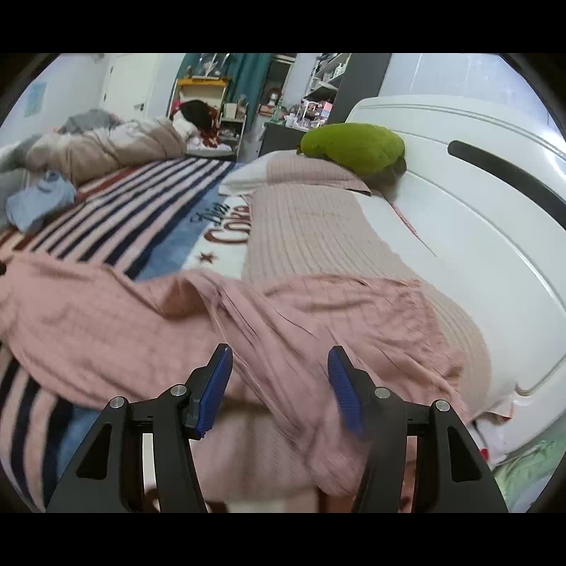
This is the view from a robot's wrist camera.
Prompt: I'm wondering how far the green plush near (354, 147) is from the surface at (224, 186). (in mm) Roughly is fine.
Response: 422 millimetres.

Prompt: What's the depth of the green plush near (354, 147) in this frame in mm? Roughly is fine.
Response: 505 millimetres.

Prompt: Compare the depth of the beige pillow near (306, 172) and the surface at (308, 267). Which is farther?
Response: The beige pillow near (306, 172).

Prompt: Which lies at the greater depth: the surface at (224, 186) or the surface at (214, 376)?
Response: The surface at (224, 186).

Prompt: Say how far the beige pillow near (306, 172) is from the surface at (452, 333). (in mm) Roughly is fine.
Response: 579 millimetres.

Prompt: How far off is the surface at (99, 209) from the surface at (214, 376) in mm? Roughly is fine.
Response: 635 millimetres.

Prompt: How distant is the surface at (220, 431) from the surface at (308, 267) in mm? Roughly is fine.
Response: 219 millimetres.

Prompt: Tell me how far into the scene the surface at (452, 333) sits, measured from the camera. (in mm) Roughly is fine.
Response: 162 millimetres.

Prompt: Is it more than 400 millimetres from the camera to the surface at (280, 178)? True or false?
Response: True.

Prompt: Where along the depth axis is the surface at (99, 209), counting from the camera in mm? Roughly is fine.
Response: 420 millimetres.

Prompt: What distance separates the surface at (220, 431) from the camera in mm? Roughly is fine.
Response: 128 millimetres.

